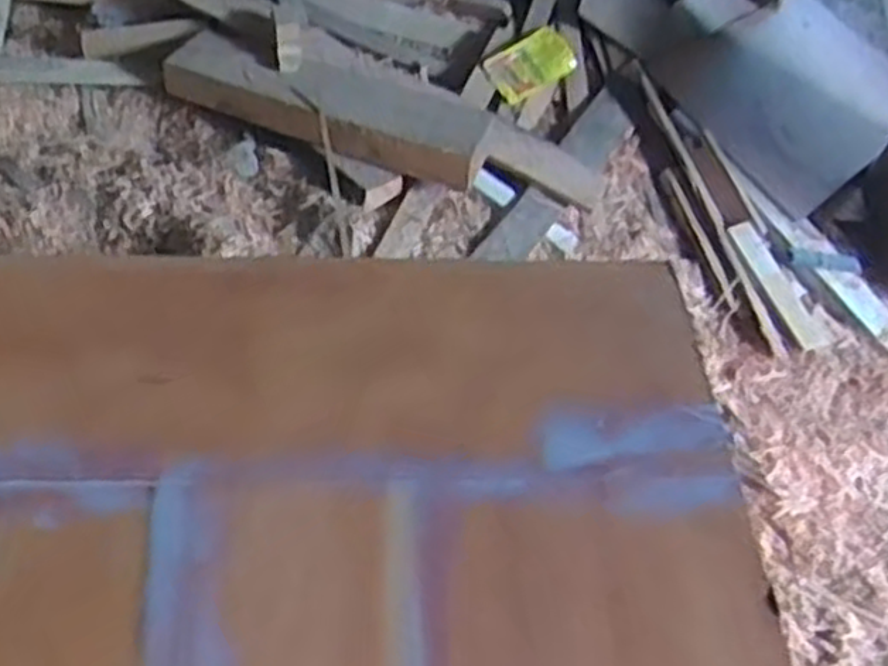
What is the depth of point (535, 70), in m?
1.786
